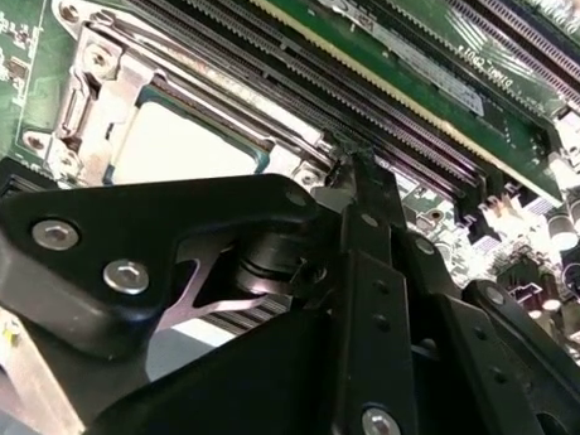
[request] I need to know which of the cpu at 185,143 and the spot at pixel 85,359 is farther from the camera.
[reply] The cpu at 185,143, it's more distant.
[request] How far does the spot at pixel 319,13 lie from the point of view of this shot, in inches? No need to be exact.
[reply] The depth is 4 inches.
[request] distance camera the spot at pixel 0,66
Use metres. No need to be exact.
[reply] 0.16 metres.
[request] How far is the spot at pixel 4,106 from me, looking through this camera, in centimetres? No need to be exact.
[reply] It's roughly 17 centimetres from the lens.
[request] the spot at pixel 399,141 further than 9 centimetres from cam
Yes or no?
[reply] Yes.
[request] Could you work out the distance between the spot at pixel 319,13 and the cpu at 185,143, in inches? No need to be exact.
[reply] It comes to 3 inches.
